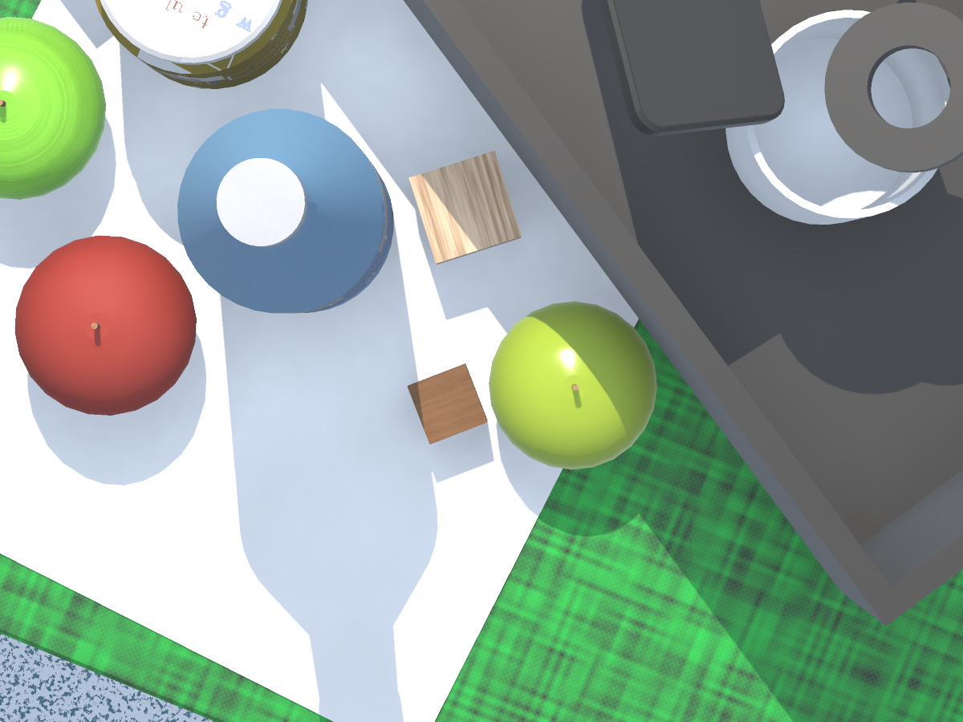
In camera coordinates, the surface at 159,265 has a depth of 1.46 m.
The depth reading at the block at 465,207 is 1.47 m.
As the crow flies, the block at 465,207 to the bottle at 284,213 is 0.27 m.
